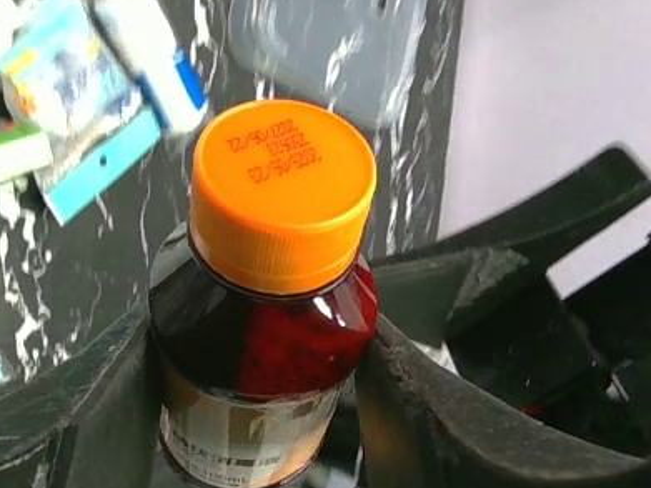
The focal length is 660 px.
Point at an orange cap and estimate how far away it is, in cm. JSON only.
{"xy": [280, 190], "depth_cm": 9.8}
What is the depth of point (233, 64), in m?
0.429
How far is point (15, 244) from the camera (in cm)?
32.7
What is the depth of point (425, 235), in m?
0.722
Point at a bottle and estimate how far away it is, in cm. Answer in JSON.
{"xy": [267, 335], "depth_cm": 11.1}
